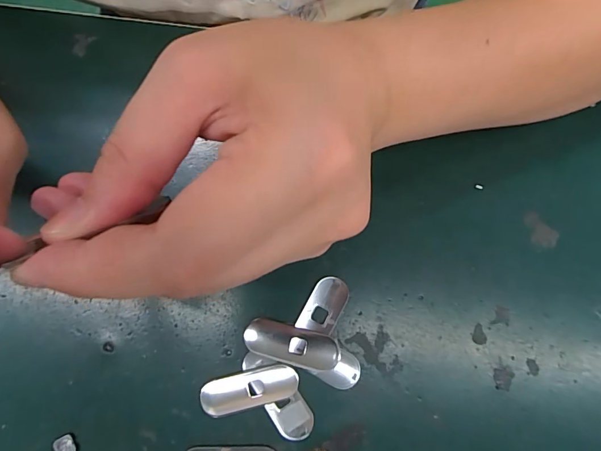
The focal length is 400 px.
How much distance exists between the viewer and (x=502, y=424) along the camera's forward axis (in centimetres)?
20.4

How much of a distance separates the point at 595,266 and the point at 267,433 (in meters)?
0.201

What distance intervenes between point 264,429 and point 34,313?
0.464 ft

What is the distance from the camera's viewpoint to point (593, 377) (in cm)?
20.7

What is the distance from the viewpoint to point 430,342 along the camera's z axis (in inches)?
8.44

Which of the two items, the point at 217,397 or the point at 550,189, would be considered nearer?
the point at 217,397

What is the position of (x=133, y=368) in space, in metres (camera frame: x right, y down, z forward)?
(-0.089, 0.077, 0.213)

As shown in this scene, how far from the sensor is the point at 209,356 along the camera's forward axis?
21.4 cm

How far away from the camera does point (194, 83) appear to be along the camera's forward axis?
10.5 centimetres

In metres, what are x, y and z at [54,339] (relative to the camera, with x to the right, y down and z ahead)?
(-0.134, 0.062, 0.216)

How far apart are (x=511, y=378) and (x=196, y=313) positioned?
172 millimetres

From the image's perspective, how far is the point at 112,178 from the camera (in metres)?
0.102

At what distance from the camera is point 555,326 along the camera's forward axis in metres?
0.214

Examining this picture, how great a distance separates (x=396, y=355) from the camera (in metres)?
0.213

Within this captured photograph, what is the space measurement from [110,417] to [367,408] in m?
0.135

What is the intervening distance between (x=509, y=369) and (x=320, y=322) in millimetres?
103

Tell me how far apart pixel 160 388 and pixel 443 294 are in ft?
0.529

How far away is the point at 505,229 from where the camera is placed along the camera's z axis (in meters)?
0.224

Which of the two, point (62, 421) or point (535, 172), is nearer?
point (62, 421)

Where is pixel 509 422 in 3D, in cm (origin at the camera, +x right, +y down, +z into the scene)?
(10.8, 10.2, 20.5)
